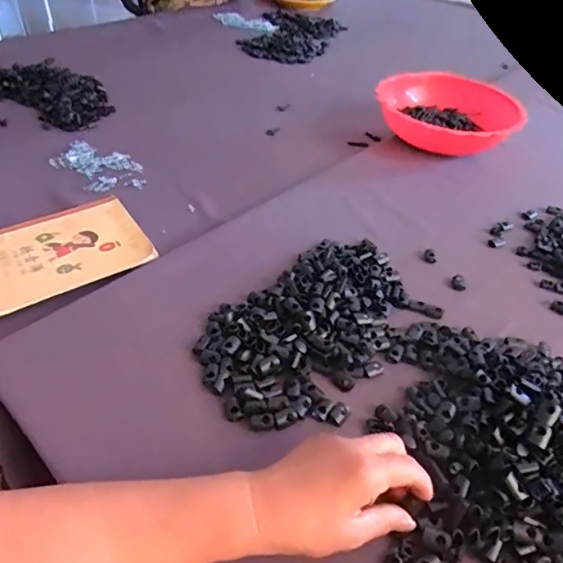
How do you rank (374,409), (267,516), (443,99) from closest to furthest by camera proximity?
(267,516), (374,409), (443,99)

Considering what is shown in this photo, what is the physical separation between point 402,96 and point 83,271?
0.671 meters

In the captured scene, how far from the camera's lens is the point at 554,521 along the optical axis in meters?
0.354

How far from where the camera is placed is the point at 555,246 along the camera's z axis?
62.1 centimetres

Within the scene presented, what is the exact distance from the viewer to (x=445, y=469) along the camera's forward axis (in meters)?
0.378

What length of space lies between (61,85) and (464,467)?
92.5cm

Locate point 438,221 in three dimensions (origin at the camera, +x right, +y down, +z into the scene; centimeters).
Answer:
(22.5, -8.6, 66.6)

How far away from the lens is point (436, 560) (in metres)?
0.341

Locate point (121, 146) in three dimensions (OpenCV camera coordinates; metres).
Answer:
(-0.303, -0.256, 0.877)

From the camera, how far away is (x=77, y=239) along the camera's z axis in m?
0.592

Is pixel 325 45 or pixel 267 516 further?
pixel 325 45

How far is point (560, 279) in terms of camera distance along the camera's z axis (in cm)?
58.5

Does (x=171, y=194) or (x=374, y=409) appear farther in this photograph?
(x=171, y=194)

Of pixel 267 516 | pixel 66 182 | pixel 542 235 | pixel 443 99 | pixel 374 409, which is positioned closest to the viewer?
pixel 267 516

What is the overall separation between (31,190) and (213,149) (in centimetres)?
31.2

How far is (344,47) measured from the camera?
4.302 ft

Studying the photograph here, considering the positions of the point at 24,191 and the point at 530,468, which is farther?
the point at 24,191

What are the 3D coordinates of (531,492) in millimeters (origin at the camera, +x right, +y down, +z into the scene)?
(190, 160, 353)

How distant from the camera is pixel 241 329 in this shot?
0.470m

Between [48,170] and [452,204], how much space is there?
649 mm

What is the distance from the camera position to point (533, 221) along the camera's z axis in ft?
2.221

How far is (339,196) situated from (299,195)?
2.45 inches

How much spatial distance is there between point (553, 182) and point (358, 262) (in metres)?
0.457
